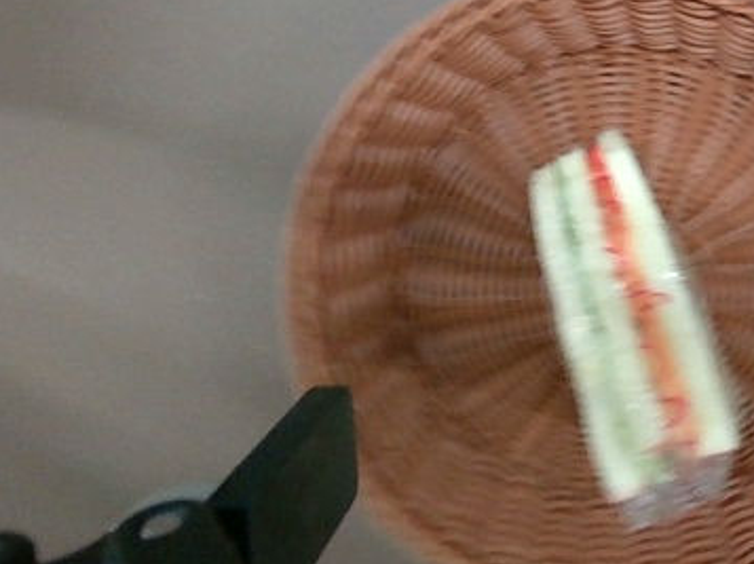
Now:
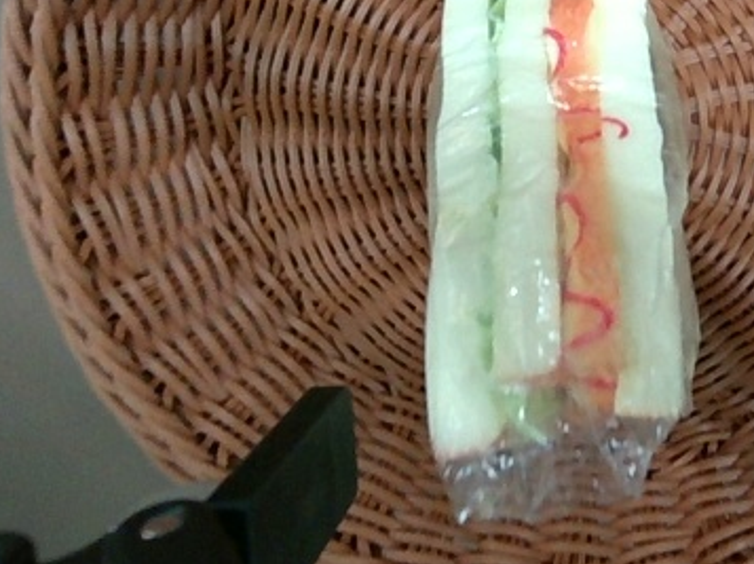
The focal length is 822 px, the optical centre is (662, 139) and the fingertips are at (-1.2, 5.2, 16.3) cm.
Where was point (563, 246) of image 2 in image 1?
[652, 374]
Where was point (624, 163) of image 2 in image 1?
[671, 318]
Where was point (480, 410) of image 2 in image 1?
[631, 472]
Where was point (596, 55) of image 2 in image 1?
[640, 258]
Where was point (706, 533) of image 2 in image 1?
out of view
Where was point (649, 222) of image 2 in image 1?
[695, 349]
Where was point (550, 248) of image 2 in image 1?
[646, 377]
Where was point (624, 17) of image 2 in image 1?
[649, 230]
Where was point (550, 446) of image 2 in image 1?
[673, 482]
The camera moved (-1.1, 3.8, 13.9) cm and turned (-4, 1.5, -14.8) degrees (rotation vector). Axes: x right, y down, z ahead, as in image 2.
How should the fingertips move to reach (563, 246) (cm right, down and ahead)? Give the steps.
Same point in image 1: (652, 374)
Lens distortion: small
With the camera's turn undone = (652, 374) rotated by (4, -1.5, 14.8) degrees = (580, 301)
Shift in y = 301 - 246 = 55 px
Pixels from centre = 301 - 139 = 162 px
Depth = (focal length * move down - pixels from centre * move ahead) / shift = (822 * 3.8 - 162 * 13.9) / 55 = (3123.6 - 2251.8) / 55 = 871.8 / 55 = 15.9 cm
Right of the camera = (x - centre x) * depth / focal length = (563 - 662) * 15.9 / 822 = -1.9 cm
Down from the camera = (y - centre y) * depth / focal length = (246 - 139) * 15.9 / 822 = 2.1 cm
Offset = (right, down, depth) - fingertips = (-1.9, 2.1, 15.9) - (-1.2, 5.2, 16.3) = (-0.7, -3.1, -0.4) cm
Between the fingers? no
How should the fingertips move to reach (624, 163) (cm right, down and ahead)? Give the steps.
Same point in image 1: (671, 318)
Lens distortion: small
With the camera's turn undone = (671, 318) rotated by (4, -1.5, 14.8) degrees = (612, 253)
Shift in y = 253 - 163 = 90 px
Pixels from centre = 253 - 139 = 114 px
Depth = (focal length * move down - pixels from centre * move ahead) / shift = (822 * 3.8 - 114 * 13.9) / 90 = (3123.6 - 1584.6) / 90 = 1539 / 90 = 17.1 cm
Right of the camera = (x - centre x) * depth / focal length = (624 - 662) * 17.1 / 822 = -0.8 cm
Down from the camera = (y - centre y) * depth / focal length = (163 - 139) * 17.1 / 822 = 0.5 cm
Offset = (right, down, depth) - fingertips = (-0.8, 0.5, 17.1) - (-1.2, 5.2, 16.3) = (0.4, -4.7, 0.8) cm
Between the fingers? no
